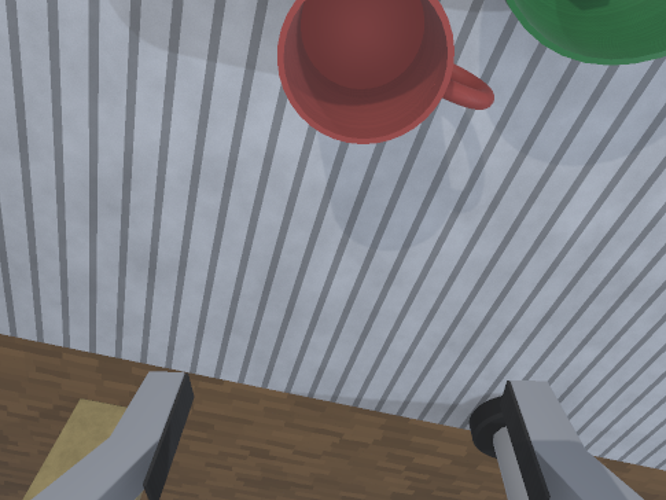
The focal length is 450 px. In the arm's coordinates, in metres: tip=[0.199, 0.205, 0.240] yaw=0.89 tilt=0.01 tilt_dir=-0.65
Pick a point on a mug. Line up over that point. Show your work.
Mug: at (371, 52)
Where the gripper would land: (350, 103)
Offset right in the image ≈ 0.012 m
Offset up in the image ≈ 0.034 m
Image right, in the arm's axes = (cos(yaw), sin(yaw)) = (cos(0.89), sin(0.89)) = (0.629, 0.777)
Image up, in the arm's axes = (-sin(yaw), cos(yaw)) = (-0.777, 0.629)
Move = offset right × image right + offset up × image up = 0.012 × (0.629, 0.777) + 0.034 × (-0.777, 0.629) = (-0.019, 0.031) m
Goal = tip + move = (0.199, 0.205) + (-0.019, 0.031) = (0.180, 0.236) m
Length of the move = √((-0.019)² + 0.031²) = 0.036 m
Lined up before the move (within 0.02 m)? 0.036 ≥ 0.02, so no
